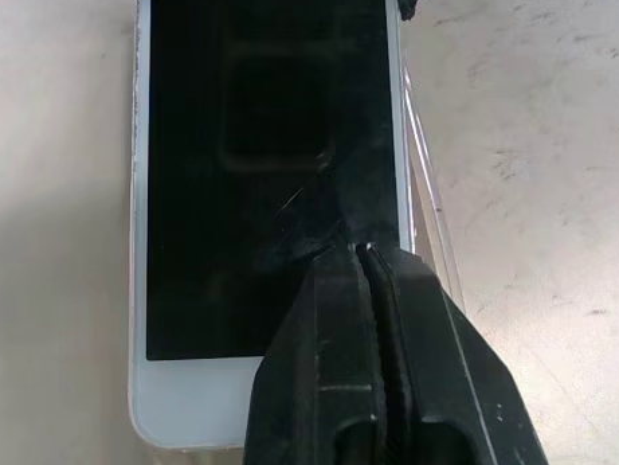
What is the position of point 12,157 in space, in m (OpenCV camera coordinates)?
(-0.061, -0.015, 0.109)

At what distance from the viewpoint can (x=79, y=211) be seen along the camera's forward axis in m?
0.107

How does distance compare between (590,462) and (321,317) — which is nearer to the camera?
(321,317)

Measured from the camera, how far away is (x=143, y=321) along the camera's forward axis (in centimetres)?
9.7

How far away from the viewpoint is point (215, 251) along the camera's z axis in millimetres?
100

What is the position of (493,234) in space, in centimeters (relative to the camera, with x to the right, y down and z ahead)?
(4.0, 0.0, 11.4)

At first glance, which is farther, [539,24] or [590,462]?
[539,24]

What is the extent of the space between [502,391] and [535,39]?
9.8cm

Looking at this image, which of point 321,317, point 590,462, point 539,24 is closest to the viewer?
point 321,317

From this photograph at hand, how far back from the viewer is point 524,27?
12.8 cm

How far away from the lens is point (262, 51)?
10.5 centimetres

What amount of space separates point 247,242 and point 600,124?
0.286 feet

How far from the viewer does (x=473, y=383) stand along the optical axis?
0.062 metres

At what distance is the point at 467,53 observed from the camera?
0.125 metres

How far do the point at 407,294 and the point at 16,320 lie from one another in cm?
7.5

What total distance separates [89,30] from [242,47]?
0.126 ft

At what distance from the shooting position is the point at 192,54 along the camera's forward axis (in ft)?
0.340
